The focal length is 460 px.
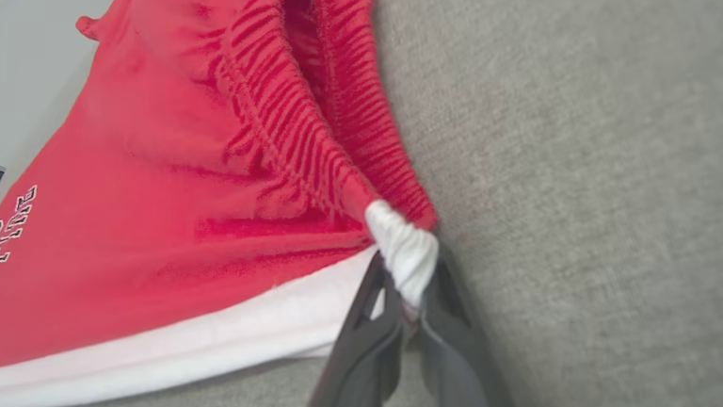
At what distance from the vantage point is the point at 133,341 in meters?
0.142

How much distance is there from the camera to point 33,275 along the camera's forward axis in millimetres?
205

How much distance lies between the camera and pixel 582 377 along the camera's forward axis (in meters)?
0.067

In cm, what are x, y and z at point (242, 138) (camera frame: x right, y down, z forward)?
(-3.4, -1.8, 13.7)

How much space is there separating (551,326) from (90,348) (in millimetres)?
145

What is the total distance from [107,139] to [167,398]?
122 millimetres

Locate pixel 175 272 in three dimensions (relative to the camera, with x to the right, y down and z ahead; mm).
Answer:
(-55, 21, 142)

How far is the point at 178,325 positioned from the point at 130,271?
0.113 feet

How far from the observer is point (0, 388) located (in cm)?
18.1

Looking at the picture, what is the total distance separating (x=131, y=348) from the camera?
14.2 centimetres

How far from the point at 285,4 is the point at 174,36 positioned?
0.167 feet

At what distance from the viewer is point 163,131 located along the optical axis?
16.8 centimetres

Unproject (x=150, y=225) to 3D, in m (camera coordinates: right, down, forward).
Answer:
(-0.070, 0.007, 0.162)

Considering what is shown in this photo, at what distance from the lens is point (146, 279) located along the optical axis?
15.0cm

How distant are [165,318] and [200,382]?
0.021 meters

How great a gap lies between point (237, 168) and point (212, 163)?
11 millimetres

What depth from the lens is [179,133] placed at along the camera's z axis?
16.0cm

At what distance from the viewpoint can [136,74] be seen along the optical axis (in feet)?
0.675
